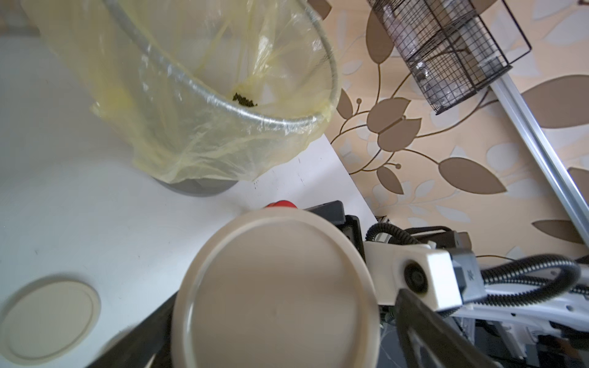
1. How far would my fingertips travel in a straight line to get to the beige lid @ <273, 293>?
19 mm
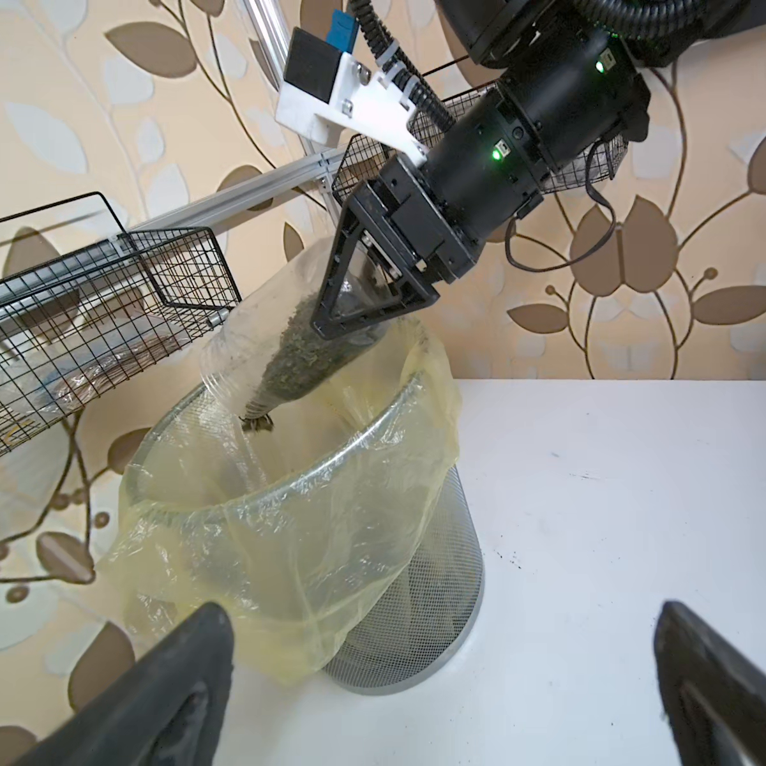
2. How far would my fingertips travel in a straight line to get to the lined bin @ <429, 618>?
337 mm
